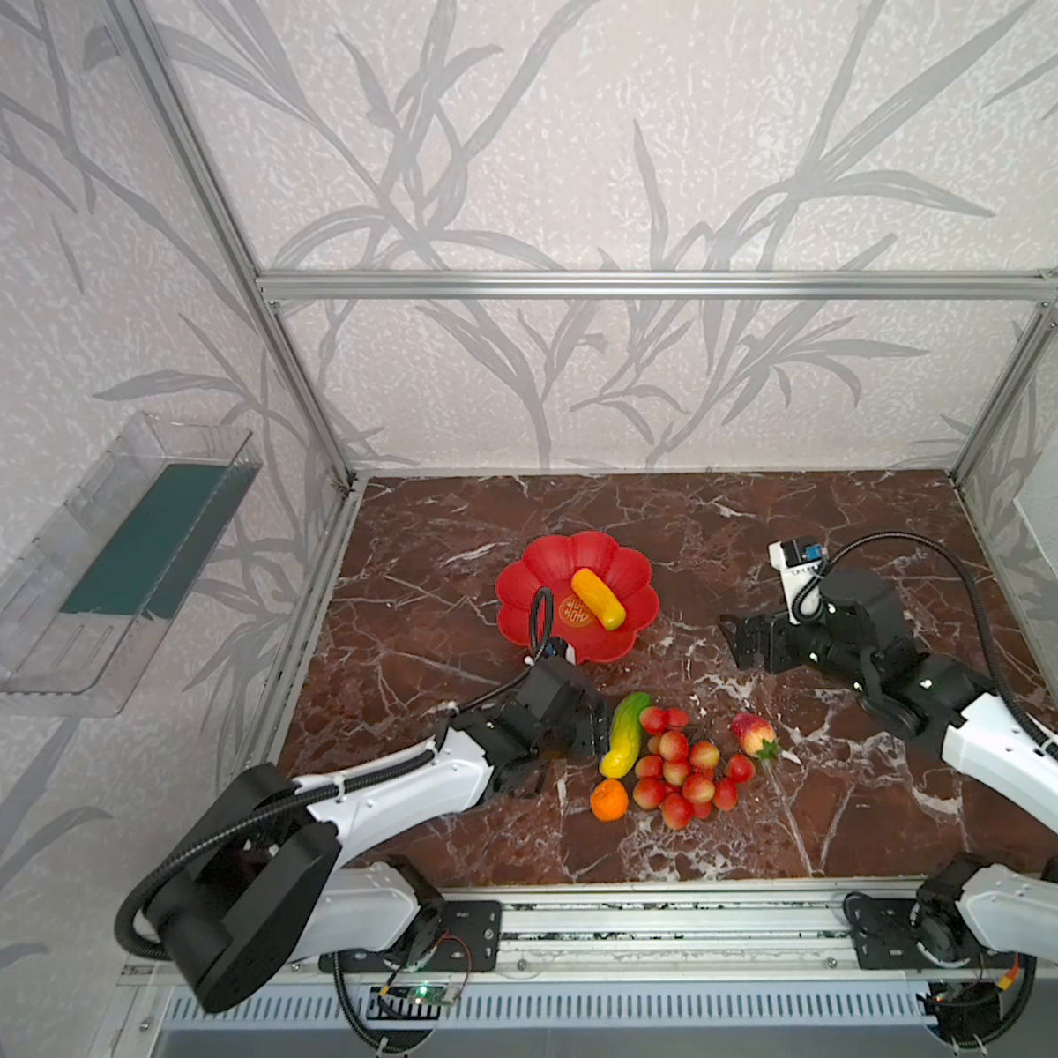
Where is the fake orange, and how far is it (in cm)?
(608, 800), 81.6 cm
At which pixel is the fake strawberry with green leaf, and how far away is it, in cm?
(756, 735), 87.0 cm
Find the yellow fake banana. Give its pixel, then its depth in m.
(585, 583), 1.034 m
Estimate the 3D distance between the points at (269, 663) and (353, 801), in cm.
66.9
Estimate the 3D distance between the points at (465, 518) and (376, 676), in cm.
32.3
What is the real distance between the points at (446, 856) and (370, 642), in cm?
34.9
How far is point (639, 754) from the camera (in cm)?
87.4
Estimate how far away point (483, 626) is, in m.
1.03
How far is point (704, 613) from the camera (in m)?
1.05
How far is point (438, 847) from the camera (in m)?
0.82
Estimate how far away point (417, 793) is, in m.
0.53
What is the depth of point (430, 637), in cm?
101.4
